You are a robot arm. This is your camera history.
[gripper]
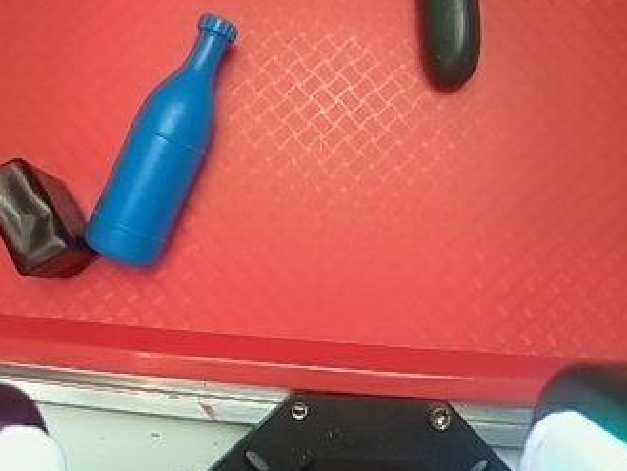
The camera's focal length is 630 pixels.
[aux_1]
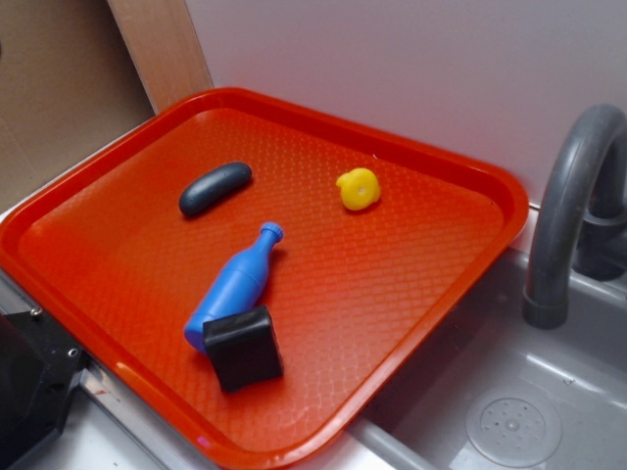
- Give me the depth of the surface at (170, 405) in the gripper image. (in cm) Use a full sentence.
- The photo places the surface at (170, 405) in the gripper image at a depth of 30.7 cm.
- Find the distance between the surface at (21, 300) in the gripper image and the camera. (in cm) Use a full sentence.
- From the look of it, the surface at (21, 300) in the gripper image is 29.5 cm from the camera.
